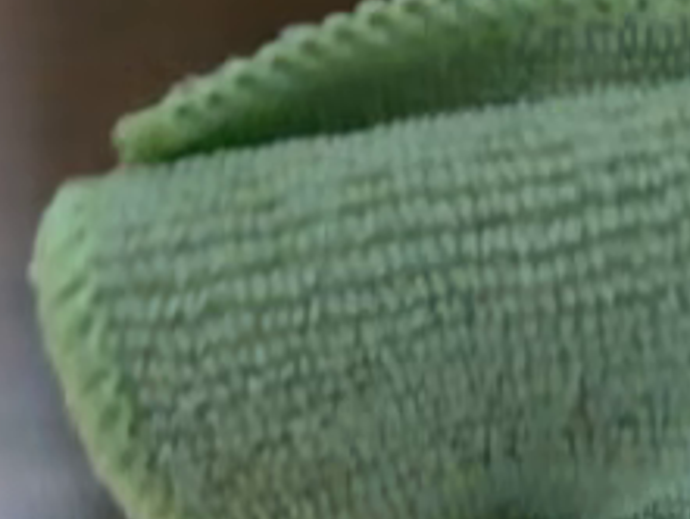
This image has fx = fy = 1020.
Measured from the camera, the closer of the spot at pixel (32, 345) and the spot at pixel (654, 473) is the spot at pixel (654, 473).
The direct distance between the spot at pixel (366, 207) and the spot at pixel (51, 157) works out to 3.1 cm.
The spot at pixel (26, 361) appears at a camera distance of 9.5 cm.
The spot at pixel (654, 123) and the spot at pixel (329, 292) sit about 2.6 cm from each other.
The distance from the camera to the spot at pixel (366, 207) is 7.1 cm.
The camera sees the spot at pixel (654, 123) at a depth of 6.9 cm.
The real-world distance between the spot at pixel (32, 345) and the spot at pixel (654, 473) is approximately 5.4 cm.
